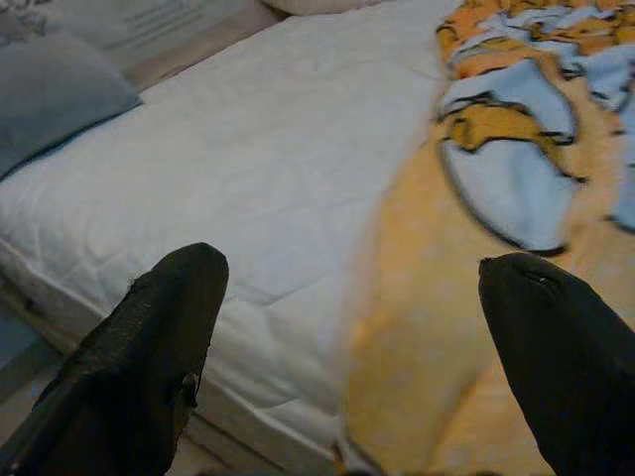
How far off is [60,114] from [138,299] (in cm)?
97.4

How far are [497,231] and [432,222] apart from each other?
0.146 feet

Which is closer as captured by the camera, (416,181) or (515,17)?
(416,181)

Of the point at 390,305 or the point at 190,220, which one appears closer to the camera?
the point at 390,305

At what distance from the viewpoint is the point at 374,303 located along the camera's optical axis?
283 mm

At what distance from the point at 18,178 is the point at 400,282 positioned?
2.822ft

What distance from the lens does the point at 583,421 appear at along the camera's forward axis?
0.216 ft

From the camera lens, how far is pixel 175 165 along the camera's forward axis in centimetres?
64.5

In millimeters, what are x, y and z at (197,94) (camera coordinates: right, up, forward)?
(-283, 326, 927)

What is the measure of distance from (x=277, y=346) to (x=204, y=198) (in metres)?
0.25

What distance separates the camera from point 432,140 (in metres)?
0.38

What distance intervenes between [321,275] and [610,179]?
0.24m

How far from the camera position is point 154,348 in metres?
0.06

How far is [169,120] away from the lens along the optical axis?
83.6cm

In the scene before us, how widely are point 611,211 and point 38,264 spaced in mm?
752

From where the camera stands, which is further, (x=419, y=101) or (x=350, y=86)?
(x=350, y=86)

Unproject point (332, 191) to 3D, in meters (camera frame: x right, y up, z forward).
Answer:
(0.012, 0.052, 0.465)

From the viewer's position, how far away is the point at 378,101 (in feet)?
2.09

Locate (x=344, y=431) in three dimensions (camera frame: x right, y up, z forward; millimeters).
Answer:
(17, -148, 313)

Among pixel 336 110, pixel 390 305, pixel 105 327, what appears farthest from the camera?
pixel 336 110

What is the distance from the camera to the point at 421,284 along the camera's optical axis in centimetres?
27.1

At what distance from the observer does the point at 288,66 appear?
923mm

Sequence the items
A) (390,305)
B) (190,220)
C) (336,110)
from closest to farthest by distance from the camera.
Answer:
(390,305)
(190,220)
(336,110)
